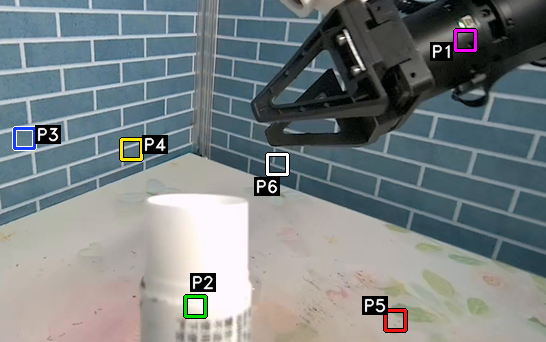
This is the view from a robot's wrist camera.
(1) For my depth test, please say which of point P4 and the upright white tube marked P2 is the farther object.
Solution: point P4
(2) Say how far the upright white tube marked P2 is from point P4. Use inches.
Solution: 28.2
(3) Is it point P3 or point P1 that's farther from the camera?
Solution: point P3
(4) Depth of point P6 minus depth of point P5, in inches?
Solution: 14.4
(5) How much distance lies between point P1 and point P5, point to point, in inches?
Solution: 12.6
